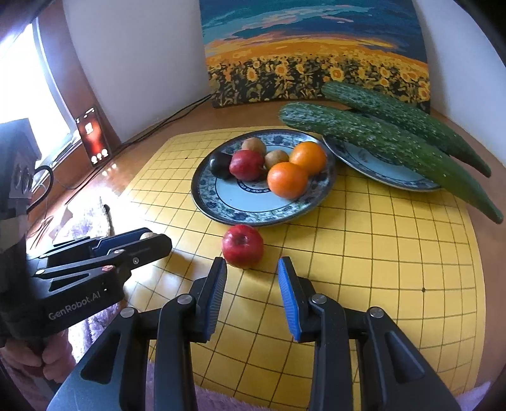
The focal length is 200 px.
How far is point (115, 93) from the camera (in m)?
0.344
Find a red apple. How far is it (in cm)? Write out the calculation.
Location: (241, 243)
Opposite edges: (242, 224), (242, 268)
Span in pixels = 268 − 224 = 44 px
Physical span ≈ 3.0 cm
Distance = focal length × physical span ÷ span in pixels = 200 × 3.0 ÷ 44 = 13.6 cm
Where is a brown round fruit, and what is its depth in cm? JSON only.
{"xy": [278, 156], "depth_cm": 17.6}
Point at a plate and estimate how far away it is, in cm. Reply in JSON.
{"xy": [231, 201], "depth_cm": 18.2}
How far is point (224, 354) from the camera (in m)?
0.102
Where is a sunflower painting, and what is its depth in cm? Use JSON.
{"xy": [281, 49], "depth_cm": 28.0}
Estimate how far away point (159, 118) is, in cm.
45.1
